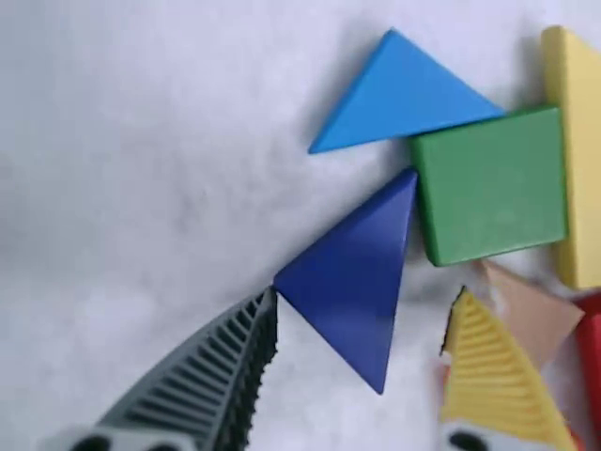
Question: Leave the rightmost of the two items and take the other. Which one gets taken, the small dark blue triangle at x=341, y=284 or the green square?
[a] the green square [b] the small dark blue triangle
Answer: [b] the small dark blue triangle

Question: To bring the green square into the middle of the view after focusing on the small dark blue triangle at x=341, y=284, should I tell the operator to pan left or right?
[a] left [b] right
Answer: [b] right

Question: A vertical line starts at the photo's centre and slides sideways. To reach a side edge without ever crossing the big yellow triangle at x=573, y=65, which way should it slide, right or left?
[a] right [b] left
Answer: [b] left

